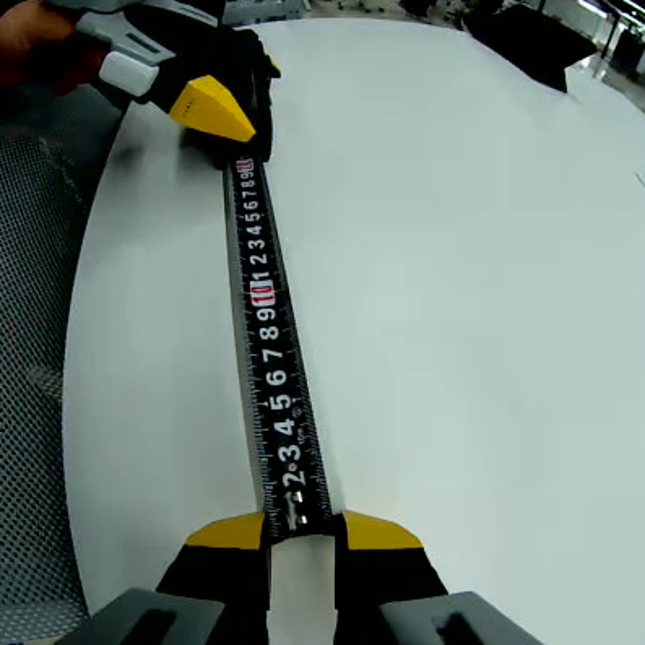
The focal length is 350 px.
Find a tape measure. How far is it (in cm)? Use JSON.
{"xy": [277, 402], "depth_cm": 12.3}
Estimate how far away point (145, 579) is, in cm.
11.2
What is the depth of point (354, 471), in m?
0.129
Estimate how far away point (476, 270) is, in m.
0.160
